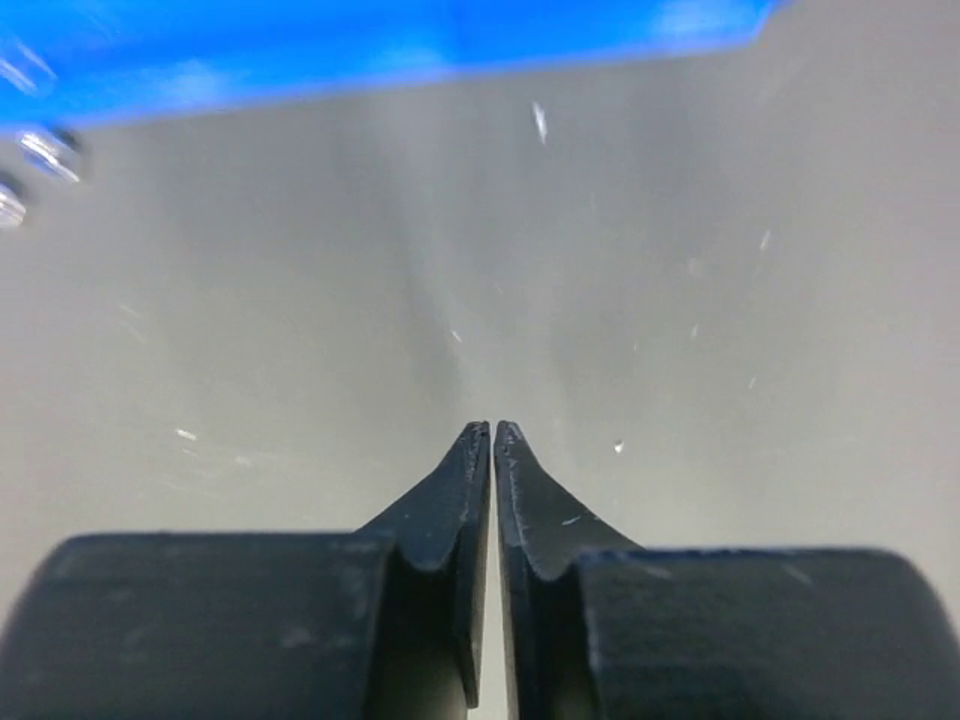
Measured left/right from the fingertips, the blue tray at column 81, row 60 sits 4.7in left.
